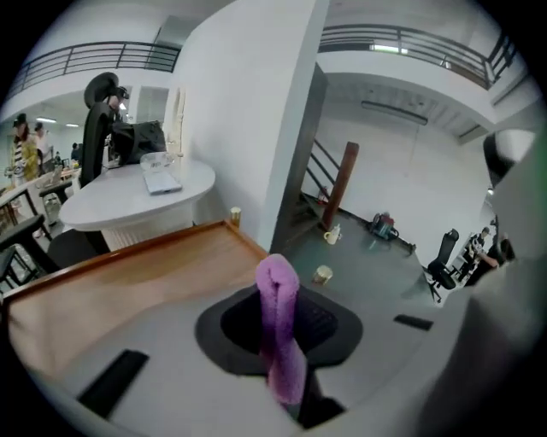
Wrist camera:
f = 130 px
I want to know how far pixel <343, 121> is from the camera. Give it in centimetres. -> 190.1
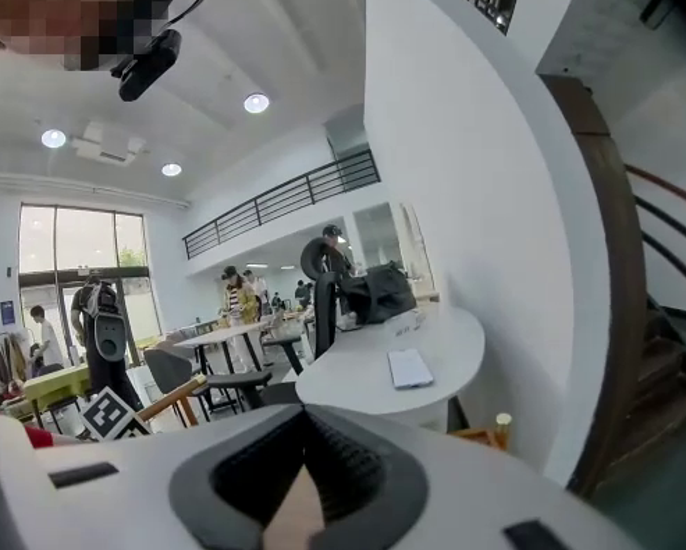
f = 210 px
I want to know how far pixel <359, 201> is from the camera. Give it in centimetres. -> 393.7
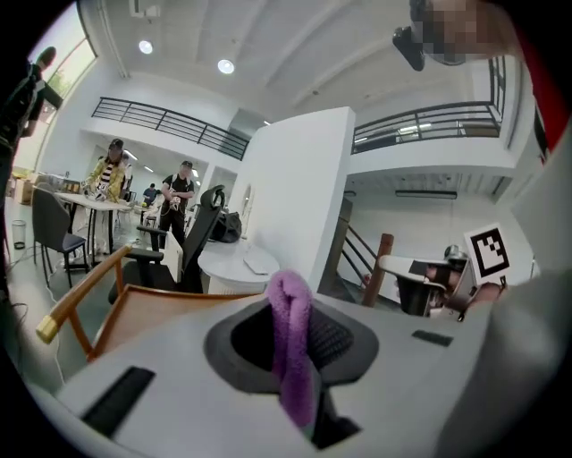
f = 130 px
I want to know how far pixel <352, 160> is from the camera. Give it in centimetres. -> 214.2
